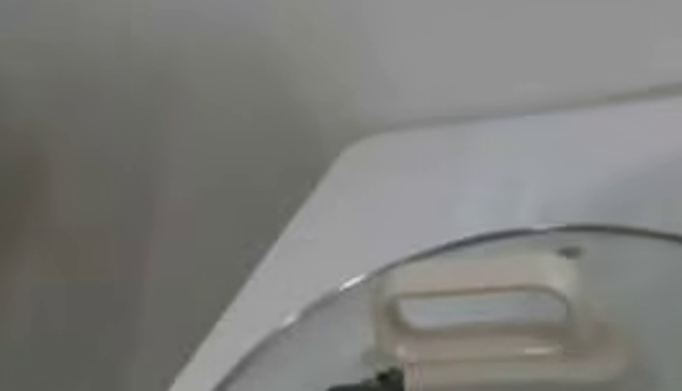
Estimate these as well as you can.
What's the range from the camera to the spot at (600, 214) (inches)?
about 18.9 inches
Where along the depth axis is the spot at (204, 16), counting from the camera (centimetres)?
about 72.1 centimetres
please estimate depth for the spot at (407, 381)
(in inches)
about 13.6 inches
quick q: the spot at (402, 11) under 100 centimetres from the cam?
yes
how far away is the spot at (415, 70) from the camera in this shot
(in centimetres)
about 68.2 centimetres
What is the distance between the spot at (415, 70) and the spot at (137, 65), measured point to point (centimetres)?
about 23.9 centimetres
